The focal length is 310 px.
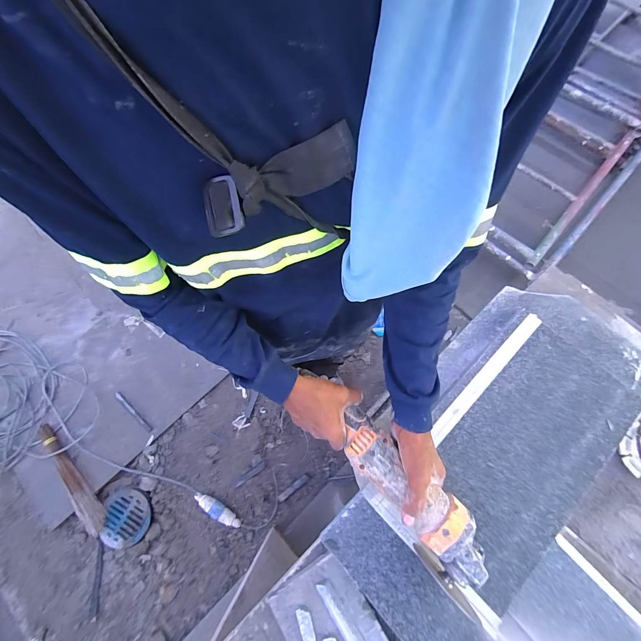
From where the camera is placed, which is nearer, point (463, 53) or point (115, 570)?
point (463, 53)

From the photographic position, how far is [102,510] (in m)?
1.148

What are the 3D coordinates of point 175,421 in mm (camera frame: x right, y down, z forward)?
(-578, 403, 1251)

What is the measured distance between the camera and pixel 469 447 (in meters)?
0.514

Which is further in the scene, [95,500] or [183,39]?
[95,500]

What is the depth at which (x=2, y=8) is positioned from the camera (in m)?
0.140

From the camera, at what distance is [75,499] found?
1.138 m

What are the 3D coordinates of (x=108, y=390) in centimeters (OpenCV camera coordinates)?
(-85.2, 28.1, 126.4)

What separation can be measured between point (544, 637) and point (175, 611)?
44.77 inches

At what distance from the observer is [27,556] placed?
1102 millimetres

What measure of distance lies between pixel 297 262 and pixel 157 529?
1298 mm

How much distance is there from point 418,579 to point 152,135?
0.605m

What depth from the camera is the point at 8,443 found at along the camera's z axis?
3.896ft

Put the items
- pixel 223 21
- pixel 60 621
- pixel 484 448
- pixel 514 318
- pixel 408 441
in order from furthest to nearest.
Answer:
pixel 60 621, pixel 514 318, pixel 484 448, pixel 408 441, pixel 223 21

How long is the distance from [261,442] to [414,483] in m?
0.964

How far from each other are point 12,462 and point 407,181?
166.9 centimetres

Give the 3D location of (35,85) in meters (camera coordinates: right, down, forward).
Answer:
(-0.149, -0.123, 0.164)

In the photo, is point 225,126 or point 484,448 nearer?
point 225,126

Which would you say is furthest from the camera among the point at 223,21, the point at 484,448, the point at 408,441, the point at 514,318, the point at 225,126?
the point at 514,318

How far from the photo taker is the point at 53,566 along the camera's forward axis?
3.493 feet

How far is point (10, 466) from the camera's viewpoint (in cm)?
117.1

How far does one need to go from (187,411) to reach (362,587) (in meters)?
1.008

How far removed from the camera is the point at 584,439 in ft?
1.682
